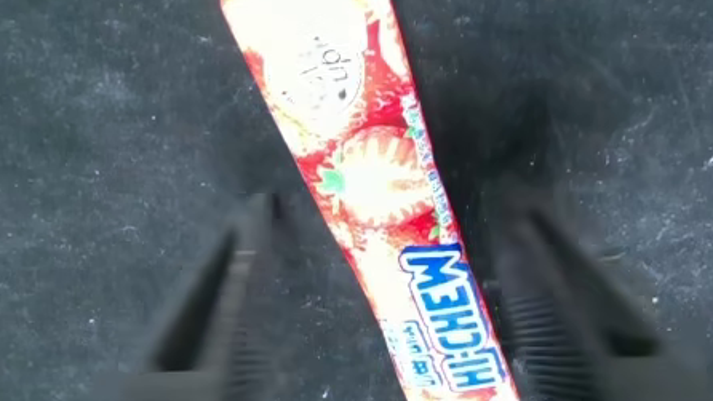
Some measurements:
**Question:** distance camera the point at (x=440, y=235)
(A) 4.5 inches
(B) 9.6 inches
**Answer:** (A) 4.5 inches

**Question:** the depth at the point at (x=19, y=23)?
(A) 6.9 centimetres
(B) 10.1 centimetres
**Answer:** (B) 10.1 centimetres

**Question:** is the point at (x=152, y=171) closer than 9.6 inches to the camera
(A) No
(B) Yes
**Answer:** (B) Yes

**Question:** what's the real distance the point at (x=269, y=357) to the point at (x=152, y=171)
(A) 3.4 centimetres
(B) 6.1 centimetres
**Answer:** (B) 6.1 centimetres

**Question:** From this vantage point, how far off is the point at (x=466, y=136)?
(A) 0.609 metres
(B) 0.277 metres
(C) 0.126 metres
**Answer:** (C) 0.126 metres

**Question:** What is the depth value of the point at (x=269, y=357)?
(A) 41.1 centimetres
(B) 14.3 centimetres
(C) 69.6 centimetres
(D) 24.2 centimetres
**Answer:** (B) 14.3 centimetres

